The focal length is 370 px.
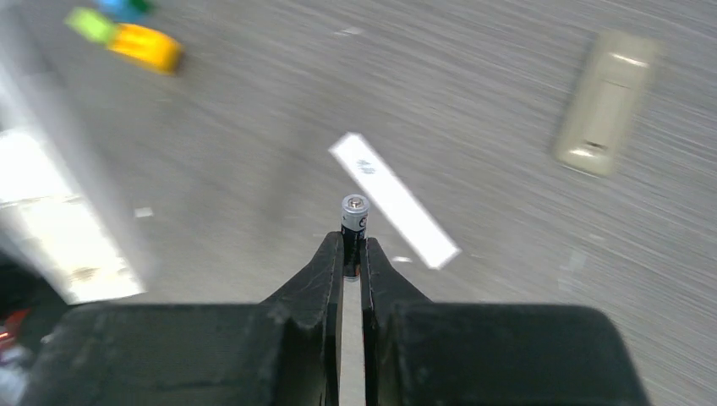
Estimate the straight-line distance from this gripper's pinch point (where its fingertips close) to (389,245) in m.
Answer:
0.197

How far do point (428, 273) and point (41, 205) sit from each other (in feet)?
0.904

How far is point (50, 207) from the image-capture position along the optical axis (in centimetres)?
14.0

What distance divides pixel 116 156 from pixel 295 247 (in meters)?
0.235

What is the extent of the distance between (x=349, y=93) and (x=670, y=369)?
36.8 centimetres

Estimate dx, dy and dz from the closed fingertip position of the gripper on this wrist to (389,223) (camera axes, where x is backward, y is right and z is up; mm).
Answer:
(-197, 30, -2)

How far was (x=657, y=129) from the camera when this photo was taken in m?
0.320

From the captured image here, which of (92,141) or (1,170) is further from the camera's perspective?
(92,141)

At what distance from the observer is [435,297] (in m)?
0.330

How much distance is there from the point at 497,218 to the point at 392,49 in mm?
198

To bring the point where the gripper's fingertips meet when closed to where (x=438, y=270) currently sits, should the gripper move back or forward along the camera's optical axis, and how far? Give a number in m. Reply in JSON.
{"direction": "forward", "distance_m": 0.184}

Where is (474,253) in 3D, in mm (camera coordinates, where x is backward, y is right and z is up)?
(-330, 103, -44)

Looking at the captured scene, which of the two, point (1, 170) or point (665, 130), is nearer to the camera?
point (1, 170)

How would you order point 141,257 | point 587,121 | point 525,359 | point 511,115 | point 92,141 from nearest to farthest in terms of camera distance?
point 525,359, point 587,121, point 511,115, point 141,257, point 92,141

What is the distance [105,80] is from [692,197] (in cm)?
60.7

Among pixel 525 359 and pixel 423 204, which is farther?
pixel 423 204

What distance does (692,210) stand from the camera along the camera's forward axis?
0.307 meters

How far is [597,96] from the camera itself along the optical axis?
312 millimetres

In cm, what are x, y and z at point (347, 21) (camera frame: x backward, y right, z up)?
(-38.4, -1.4, 19.3)

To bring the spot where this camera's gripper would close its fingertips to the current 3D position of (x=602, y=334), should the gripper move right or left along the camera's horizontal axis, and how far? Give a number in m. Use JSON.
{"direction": "right", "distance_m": 0.025}

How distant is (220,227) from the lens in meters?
0.372

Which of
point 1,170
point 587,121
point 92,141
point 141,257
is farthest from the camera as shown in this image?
point 92,141

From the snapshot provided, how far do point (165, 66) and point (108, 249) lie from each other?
30.7 centimetres

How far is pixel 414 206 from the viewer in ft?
1.128

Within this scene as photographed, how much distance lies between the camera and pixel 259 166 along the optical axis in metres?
0.375

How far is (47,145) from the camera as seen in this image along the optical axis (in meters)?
0.135

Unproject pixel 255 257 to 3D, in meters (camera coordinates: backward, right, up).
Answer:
(-0.362, -0.104, -0.053)
